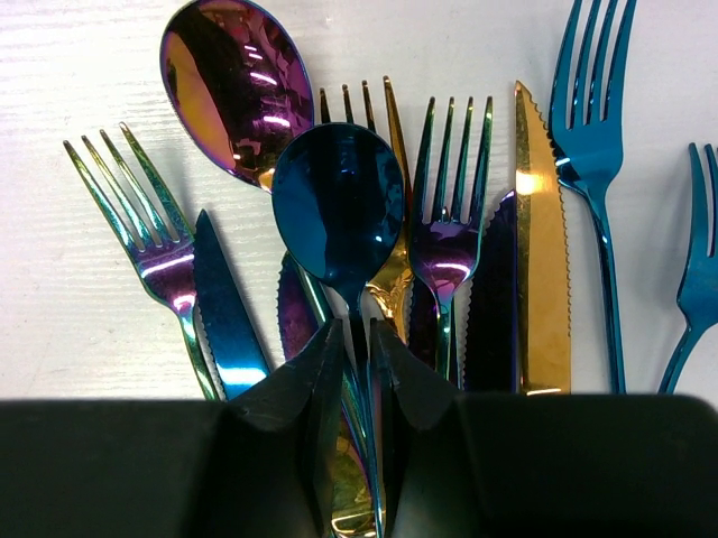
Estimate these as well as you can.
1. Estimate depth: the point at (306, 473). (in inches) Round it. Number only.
3
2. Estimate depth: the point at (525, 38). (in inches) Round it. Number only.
5
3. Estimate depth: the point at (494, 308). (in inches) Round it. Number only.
6
